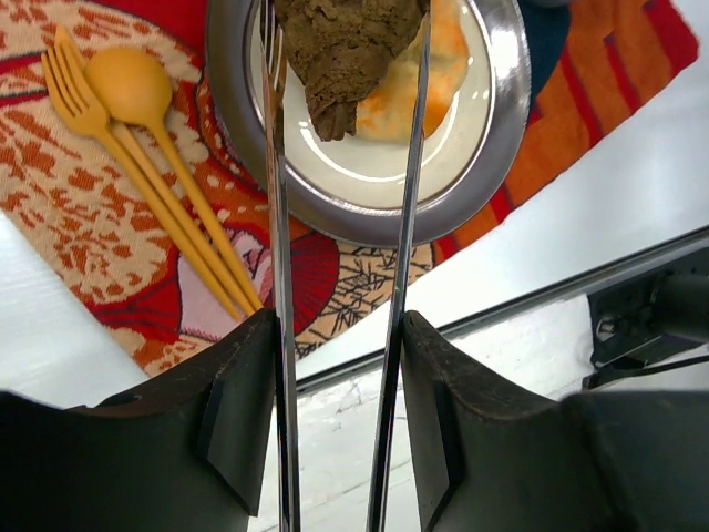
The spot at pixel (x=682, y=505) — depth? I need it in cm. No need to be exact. About 3 cm.
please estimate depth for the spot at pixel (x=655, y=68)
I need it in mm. 390 mm.
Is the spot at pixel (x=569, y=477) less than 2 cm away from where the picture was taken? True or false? false
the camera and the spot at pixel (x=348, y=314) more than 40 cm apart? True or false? false
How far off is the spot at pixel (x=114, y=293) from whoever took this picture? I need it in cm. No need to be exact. Roughly 25 cm from the viewpoint.
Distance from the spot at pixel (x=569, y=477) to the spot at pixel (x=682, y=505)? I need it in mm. Around 9 mm.
